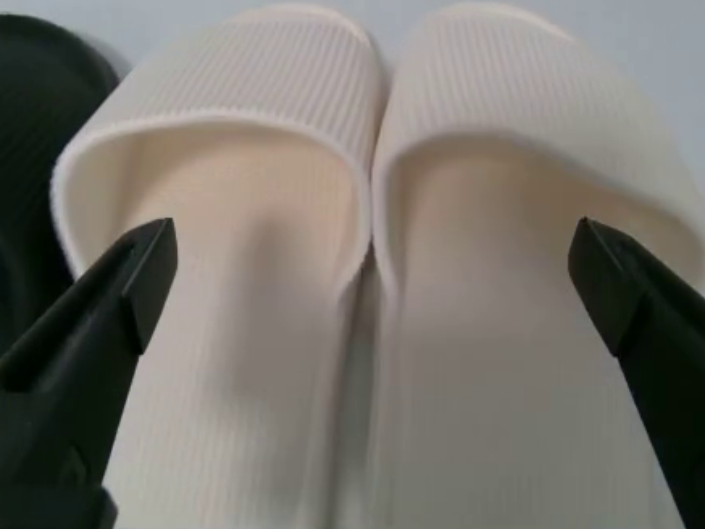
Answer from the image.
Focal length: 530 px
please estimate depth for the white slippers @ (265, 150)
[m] 0.200 meters
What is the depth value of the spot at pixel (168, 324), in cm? 17.9 centimeters
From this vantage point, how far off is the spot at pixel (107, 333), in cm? 8.8 centimeters
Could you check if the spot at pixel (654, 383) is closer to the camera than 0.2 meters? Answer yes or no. yes
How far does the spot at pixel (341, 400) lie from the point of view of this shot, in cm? 17.5 centimeters
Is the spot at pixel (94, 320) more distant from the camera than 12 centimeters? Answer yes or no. no
